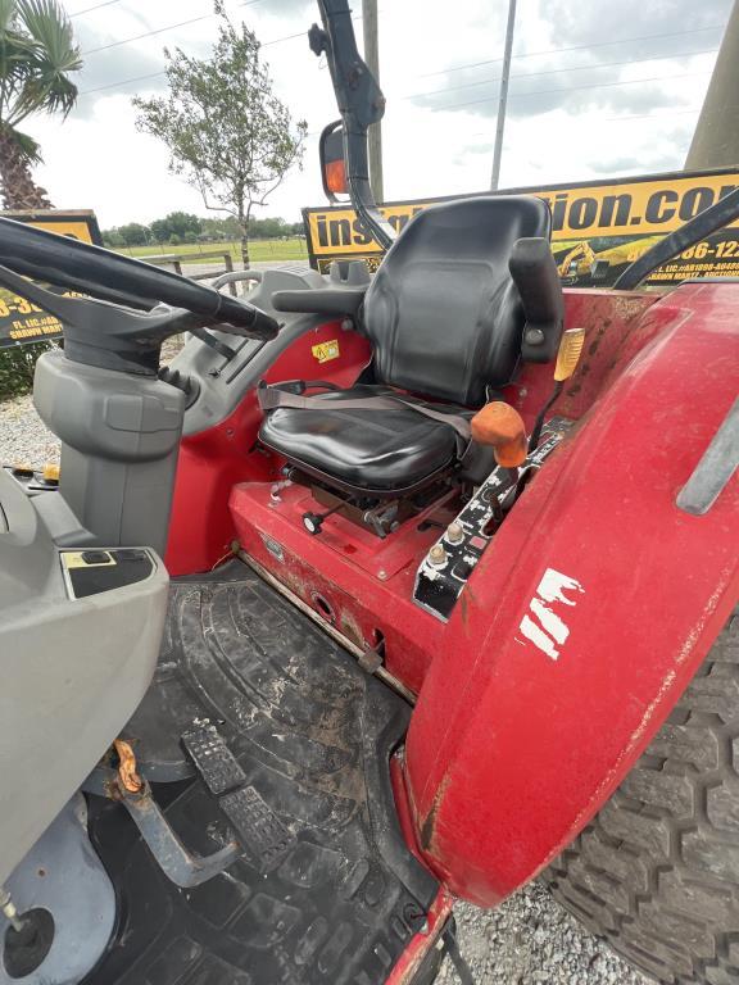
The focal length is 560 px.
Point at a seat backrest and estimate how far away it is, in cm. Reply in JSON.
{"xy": [453, 298], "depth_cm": 136.7}
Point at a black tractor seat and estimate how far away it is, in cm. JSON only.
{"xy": [431, 345], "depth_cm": 141.4}
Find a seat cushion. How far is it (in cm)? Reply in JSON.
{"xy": [362, 443], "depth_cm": 116.5}
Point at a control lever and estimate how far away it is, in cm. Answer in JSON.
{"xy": [560, 376], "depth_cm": 96.9}
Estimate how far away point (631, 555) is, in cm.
63.9
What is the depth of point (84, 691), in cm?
65.7
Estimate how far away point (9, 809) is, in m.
0.585
